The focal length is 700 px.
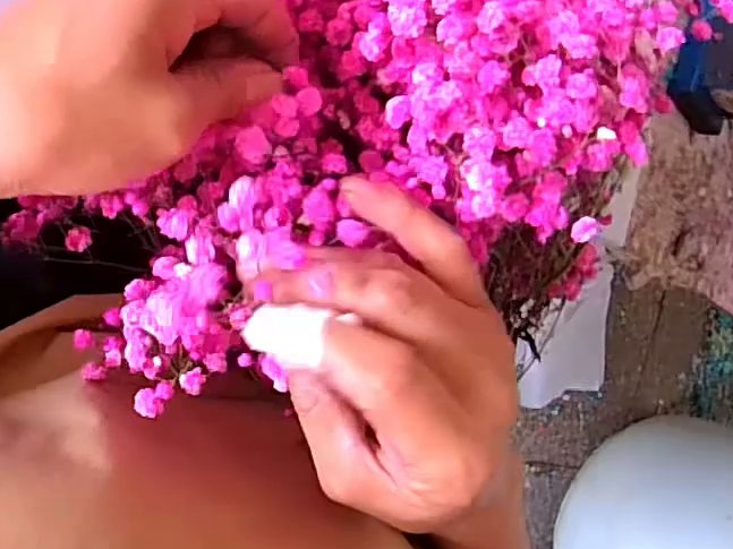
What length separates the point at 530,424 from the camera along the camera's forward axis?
1.468 m

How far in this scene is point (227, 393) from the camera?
323 mm

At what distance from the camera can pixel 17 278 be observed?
338 mm

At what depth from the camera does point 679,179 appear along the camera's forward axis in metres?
0.628

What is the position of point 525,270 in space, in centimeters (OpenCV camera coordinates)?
(9.7, -0.4, 41.5)

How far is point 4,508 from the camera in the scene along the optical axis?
0.627ft

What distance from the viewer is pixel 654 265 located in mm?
629

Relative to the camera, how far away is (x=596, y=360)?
1.508m

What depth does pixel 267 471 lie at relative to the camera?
0.893ft

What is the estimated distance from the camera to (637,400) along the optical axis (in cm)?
166.5
